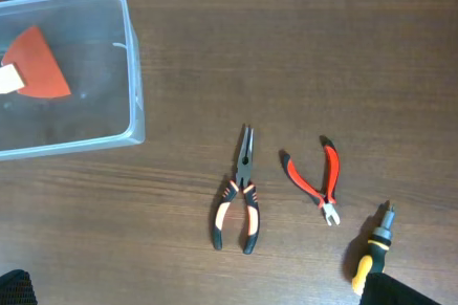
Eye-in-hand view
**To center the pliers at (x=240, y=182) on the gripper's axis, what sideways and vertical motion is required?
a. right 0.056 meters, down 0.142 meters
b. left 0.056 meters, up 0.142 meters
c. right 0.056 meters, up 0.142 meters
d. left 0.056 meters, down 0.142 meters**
a. right 0.056 meters, down 0.142 meters

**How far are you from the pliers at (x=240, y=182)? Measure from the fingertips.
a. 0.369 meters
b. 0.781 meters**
a. 0.369 meters

